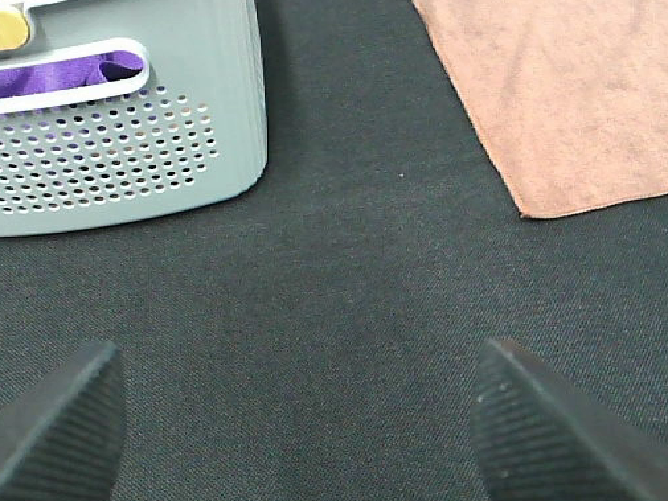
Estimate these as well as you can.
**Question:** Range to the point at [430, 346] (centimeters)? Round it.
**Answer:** Approximately 40 cm

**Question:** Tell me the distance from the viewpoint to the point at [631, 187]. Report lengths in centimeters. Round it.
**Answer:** Approximately 47 cm

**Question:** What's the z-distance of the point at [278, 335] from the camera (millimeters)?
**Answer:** Approximately 407 mm

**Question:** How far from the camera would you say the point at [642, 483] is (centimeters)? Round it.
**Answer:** Approximately 8 cm

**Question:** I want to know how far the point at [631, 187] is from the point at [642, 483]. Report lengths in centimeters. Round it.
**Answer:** Approximately 44 cm

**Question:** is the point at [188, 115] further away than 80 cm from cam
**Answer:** No

